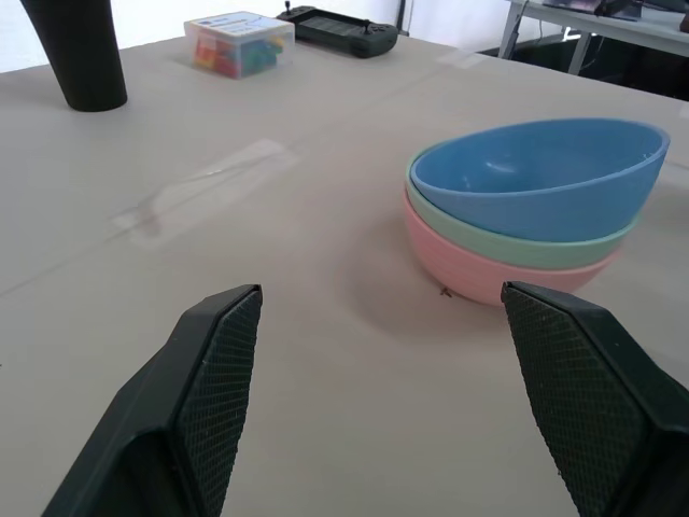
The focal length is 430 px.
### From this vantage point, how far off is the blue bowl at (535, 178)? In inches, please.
11.4 in.

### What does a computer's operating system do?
It manages the computer's hardware and lets other programs run on it.

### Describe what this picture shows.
A black two-fingered gripper faces a pale tabletop with a stack of pastel bowls, while a clear box of colourful pieces, a black handheld device and a dark cup-like object sit farther back.

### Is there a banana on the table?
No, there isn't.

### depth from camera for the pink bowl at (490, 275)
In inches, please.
8.9 in.

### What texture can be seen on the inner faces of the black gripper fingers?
They have a fine grid-like texture.

